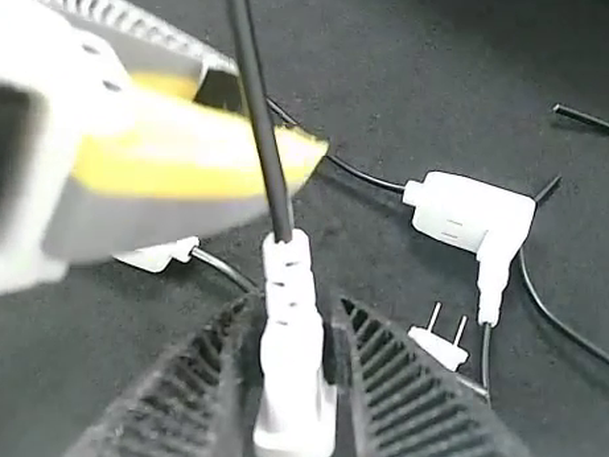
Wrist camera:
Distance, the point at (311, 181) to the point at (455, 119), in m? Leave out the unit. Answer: 0.091
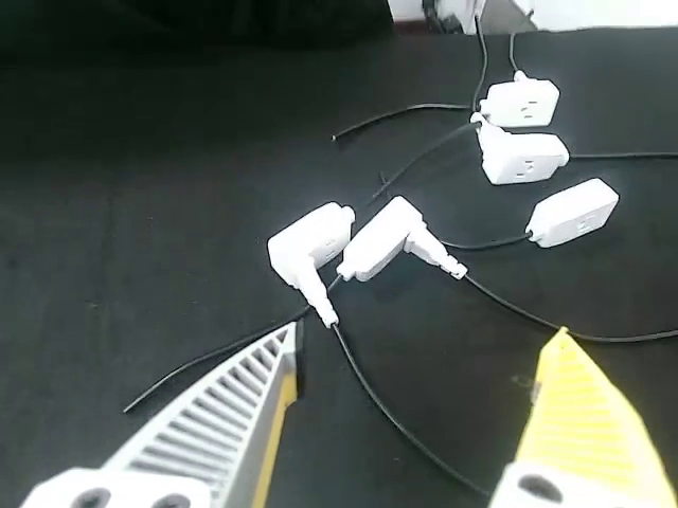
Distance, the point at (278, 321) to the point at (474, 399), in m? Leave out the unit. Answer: 0.104
